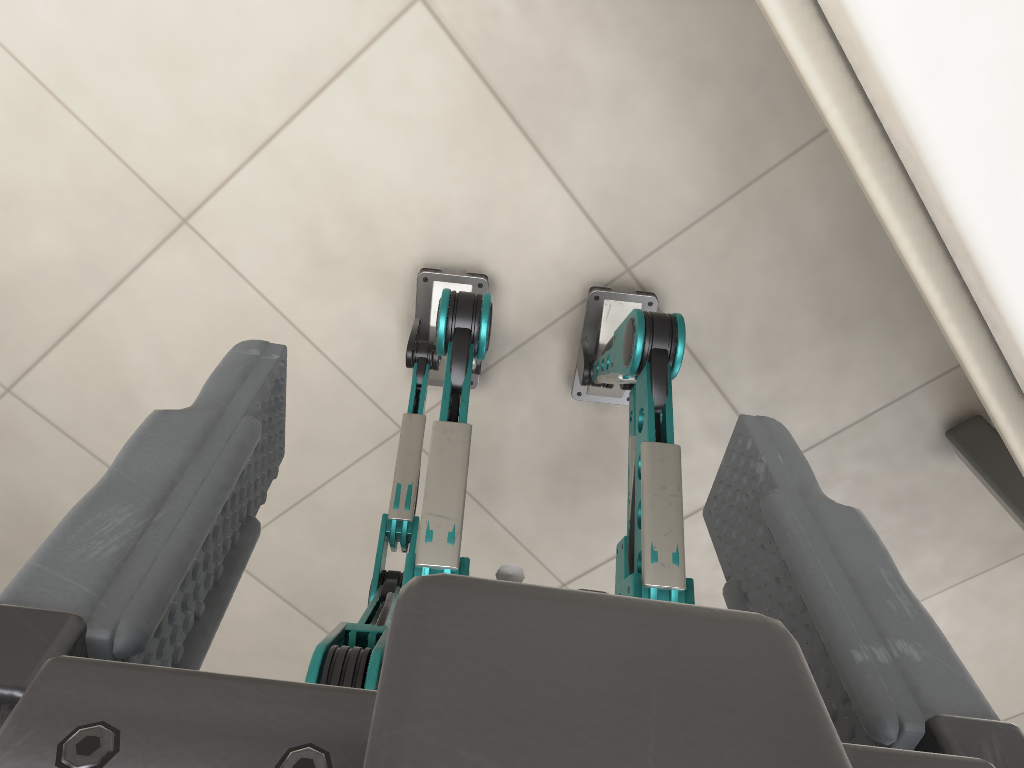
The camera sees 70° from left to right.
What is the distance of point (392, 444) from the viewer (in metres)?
1.353

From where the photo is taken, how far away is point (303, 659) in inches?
65.11

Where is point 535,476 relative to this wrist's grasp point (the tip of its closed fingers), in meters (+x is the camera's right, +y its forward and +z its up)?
(0.046, 1.228, -0.166)

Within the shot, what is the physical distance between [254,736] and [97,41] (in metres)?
1.215

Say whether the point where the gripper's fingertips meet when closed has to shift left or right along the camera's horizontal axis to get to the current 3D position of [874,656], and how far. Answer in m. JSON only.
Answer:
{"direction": "right", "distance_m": 0.050}

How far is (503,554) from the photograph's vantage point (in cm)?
148.6

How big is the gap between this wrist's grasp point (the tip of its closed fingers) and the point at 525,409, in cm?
115.4

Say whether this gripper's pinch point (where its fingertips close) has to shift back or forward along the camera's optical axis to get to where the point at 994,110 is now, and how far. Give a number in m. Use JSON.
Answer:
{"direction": "forward", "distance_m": 0.155}

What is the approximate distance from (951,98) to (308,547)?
1.396m

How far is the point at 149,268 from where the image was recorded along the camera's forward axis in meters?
1.184

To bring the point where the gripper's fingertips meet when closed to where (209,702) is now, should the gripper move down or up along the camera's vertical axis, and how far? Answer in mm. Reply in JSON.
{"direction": "down", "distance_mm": 18}

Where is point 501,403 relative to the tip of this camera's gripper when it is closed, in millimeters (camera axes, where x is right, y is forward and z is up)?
(-18, 1147, -24)

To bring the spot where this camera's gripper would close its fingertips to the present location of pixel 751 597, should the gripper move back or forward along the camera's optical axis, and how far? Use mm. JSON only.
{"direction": "back", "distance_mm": 21}

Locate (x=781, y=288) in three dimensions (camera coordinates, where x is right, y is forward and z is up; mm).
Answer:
(441, 1188, 156)

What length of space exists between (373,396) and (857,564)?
48.18 inches

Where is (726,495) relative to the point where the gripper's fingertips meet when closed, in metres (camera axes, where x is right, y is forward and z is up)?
(0.046, -0.004, -0.013)

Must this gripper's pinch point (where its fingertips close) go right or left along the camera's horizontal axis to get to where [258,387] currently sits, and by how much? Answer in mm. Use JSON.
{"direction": "left", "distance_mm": 45}

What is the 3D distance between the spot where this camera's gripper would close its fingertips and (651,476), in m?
0.548

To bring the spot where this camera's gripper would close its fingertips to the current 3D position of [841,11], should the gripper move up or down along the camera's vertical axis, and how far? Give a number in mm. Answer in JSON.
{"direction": "up", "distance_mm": 168}

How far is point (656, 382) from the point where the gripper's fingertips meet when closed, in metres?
0.597
